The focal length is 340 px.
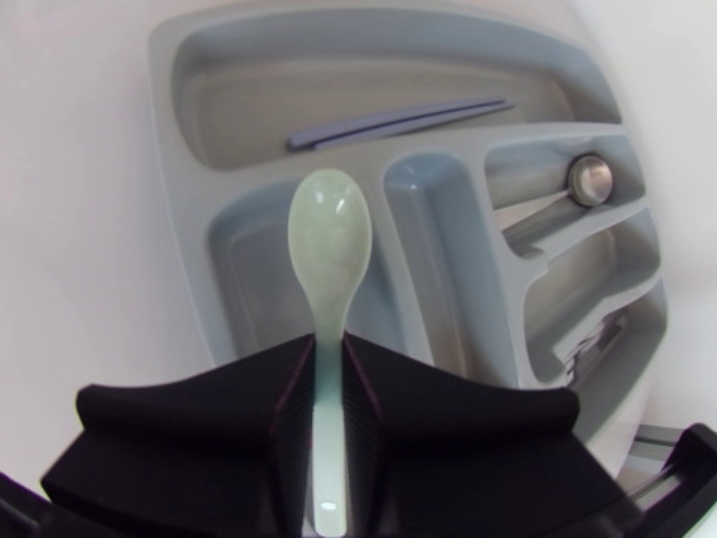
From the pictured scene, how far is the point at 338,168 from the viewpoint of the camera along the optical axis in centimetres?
11.8

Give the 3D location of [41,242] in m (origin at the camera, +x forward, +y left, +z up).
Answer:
(0.102, 0.141, 0.009)

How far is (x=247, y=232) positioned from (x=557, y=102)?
30.7cm

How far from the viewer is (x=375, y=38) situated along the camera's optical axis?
6.10 inches

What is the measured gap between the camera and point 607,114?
223mm

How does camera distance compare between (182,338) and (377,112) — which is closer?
(182,338)

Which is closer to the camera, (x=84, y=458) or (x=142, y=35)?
(x=84, y=458)

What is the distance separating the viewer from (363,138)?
164mm

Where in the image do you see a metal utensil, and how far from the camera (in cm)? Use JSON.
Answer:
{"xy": [590, 177], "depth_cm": 23.3}

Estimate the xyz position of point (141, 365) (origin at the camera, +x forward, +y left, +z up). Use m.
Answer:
(0.119, 0.091, -0.042)

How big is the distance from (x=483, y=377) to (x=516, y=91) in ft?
0.733

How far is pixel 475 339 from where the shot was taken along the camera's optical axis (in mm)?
152

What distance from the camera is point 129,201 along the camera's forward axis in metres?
0.121

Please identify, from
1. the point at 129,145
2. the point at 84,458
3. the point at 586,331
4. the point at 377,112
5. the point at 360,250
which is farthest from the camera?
the point at 586,331

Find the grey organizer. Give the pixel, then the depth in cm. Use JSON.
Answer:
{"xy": [191, 180], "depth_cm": 10.3}

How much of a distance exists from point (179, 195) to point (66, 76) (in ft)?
0.384

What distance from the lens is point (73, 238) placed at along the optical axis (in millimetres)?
109

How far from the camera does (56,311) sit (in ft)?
0.339

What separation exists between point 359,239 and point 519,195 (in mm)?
166

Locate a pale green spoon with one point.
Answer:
[329,247]
